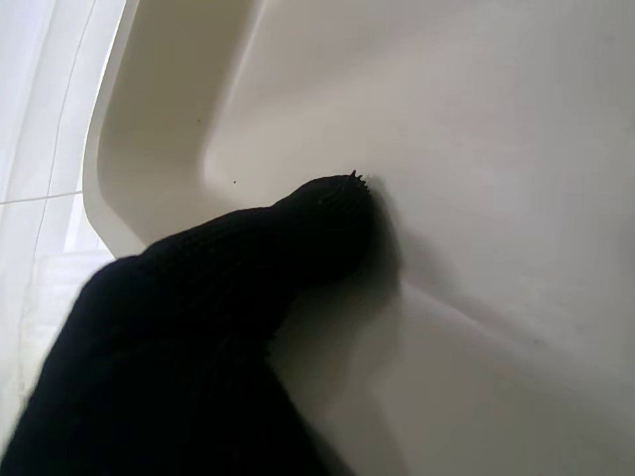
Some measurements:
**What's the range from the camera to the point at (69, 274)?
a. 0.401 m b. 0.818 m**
a.

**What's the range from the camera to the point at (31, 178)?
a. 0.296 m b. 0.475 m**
b.

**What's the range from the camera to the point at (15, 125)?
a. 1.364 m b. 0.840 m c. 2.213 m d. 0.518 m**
d.

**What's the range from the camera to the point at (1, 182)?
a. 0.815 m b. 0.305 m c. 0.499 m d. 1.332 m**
c.

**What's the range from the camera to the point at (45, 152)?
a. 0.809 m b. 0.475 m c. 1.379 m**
b.

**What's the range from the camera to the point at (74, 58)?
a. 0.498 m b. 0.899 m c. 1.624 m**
a.

